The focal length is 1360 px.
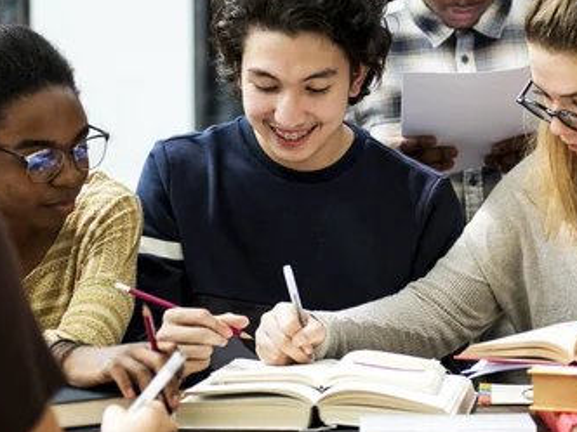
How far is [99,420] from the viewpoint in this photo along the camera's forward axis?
2.21m

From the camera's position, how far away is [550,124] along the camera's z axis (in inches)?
113

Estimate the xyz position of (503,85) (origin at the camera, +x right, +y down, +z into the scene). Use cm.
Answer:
(51, -31, 321)

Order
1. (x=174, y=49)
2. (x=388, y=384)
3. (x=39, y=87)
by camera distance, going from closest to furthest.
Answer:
(x=388, y=384) < (x=39, y=87) < (x=174, y=49)

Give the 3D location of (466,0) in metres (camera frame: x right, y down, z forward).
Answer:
(0.50, -0.60, 3.77)

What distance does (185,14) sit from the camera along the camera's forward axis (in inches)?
413

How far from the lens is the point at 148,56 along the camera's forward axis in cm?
1061

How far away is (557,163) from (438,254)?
1.17ft

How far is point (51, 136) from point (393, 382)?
2.92ft

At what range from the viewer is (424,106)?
326 centimetres

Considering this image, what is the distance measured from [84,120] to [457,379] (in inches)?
36.9

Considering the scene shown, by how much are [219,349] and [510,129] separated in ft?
3.00

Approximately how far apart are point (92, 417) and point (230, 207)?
96 centimetres

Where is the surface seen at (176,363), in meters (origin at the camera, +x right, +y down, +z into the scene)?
(-0.18, 0.24, 2.19)

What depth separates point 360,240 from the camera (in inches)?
120

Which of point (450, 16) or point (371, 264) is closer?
point (371, 264)

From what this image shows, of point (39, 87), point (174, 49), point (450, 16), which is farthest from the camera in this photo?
point (174, 49)

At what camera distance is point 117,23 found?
1065cm

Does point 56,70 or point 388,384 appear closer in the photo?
point 388,384

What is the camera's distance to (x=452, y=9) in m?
3.81

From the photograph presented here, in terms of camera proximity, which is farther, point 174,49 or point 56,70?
point 174,49

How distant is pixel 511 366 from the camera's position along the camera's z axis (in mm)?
2340

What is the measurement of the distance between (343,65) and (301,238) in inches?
15.8
